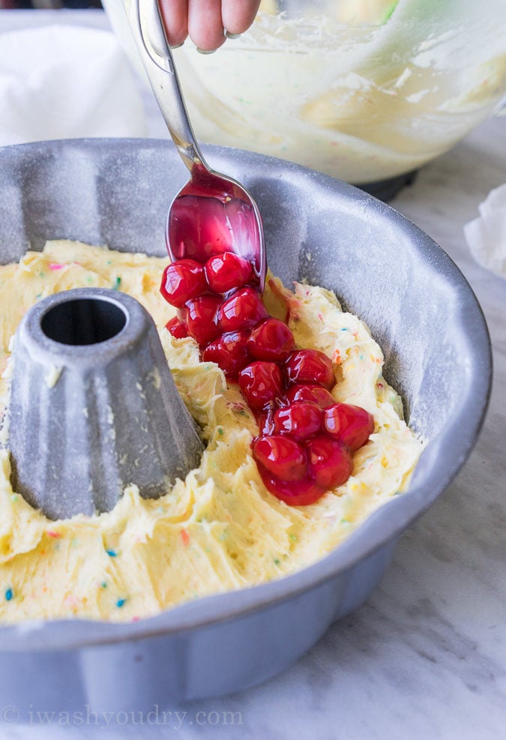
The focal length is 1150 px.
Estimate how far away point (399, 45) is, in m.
0.464
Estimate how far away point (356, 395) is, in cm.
41.6
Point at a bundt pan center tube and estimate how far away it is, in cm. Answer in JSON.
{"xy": [94, 405], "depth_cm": 36.2}
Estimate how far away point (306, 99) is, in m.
0.489
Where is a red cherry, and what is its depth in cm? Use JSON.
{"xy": [292, 489], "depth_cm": 38.4}
